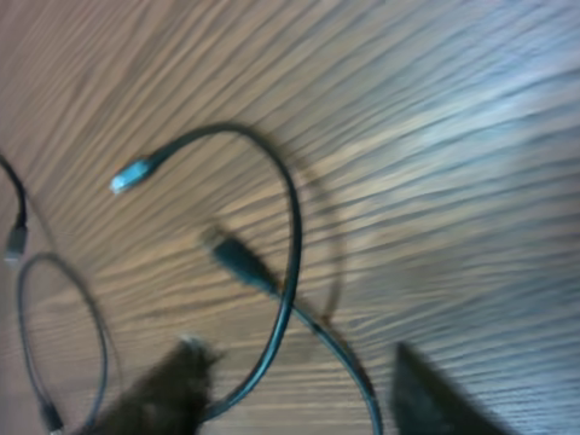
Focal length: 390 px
Between the spot at (74,121) and the spot at (514,46), the one that comes first in depth is the spot at (514,46).
Between the spot at (399,296) and the spot at (114,143), the one that comes first in depth is the spot at (399,296).
Between the spot at (58,105) and the spot at (532,25), the one that comes first in depth is the spot at (532,25).
The depth of the spot at (87,70) is 9.9 inches.
A straight line from the spot at (87,70) to the spot at (58,105) would be 1.7 inches long.
